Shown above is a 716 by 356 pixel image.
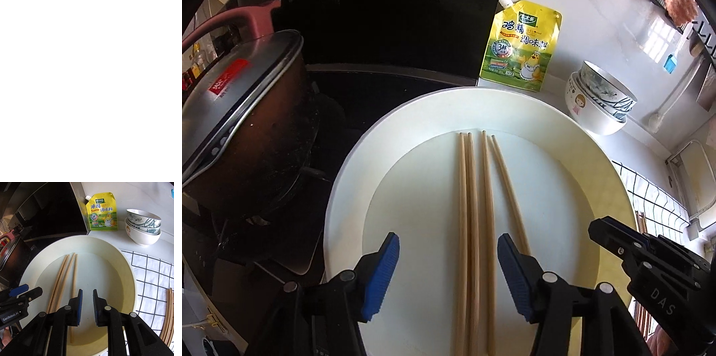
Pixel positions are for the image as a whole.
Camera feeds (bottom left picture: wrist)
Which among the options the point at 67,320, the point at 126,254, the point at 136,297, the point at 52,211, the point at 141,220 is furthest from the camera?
the point at 52,211

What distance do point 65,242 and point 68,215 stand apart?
0.495 feet

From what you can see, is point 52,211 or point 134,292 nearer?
point 134,292

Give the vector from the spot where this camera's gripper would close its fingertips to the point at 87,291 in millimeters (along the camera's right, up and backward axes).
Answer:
(-1, -7, -56)

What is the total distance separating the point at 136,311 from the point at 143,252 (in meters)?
0.191

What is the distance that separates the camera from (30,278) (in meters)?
0.215

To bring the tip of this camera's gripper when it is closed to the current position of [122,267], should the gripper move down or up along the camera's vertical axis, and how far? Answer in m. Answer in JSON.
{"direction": "up", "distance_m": 0.047}

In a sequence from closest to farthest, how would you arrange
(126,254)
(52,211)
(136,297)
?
1. (136,297)
2. (126,254)
3. (52,211)

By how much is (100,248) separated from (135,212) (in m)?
0.197

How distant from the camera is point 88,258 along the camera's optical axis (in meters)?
0.231

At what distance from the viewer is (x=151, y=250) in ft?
0.734

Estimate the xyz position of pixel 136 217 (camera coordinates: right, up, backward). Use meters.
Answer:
(0.130, 0.137, -0.156)

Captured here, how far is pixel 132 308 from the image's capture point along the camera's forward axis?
97 millimetres

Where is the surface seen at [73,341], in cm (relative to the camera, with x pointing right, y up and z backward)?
(-3.0, -15.6, -12.5)

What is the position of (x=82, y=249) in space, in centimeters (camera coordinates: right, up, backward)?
(-1.3, 5.8, -23.9)

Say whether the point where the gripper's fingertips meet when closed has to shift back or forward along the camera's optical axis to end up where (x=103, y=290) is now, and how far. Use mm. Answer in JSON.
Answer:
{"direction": "forward", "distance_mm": 48}

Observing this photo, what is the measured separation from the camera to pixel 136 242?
24.9 centimetres

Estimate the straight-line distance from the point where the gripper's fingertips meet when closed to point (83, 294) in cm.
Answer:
5.7

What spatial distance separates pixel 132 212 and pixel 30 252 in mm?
410

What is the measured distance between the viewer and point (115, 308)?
14.8 centimetres

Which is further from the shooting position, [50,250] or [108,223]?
[108,223]

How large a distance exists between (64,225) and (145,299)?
41.3cm

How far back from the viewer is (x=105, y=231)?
1.086 feet

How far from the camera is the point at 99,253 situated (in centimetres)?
21.8

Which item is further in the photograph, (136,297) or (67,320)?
(136,297)

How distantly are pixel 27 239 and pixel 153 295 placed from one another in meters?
0.903

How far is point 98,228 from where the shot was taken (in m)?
0.330
